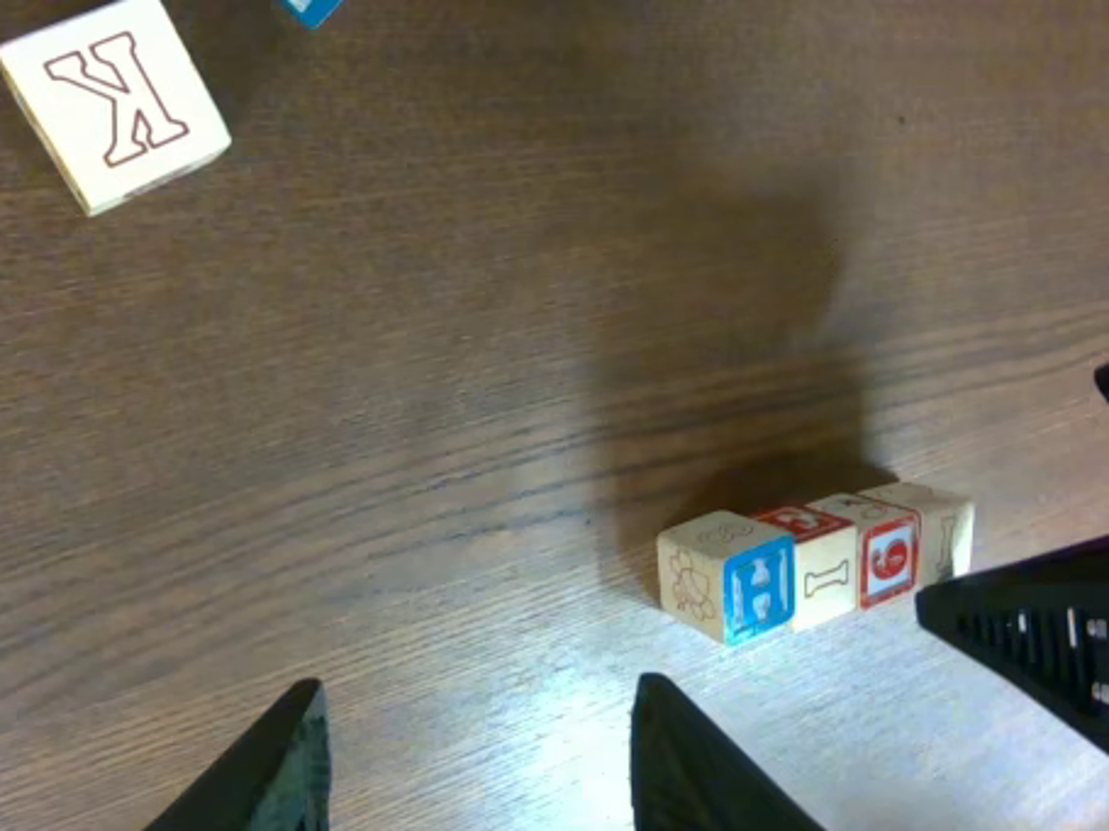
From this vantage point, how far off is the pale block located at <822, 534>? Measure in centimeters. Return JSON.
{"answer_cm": 25.8}
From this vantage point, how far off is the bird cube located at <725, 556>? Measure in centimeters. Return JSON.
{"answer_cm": 24.1}
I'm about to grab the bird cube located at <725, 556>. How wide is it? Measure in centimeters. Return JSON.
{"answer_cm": 4.1}
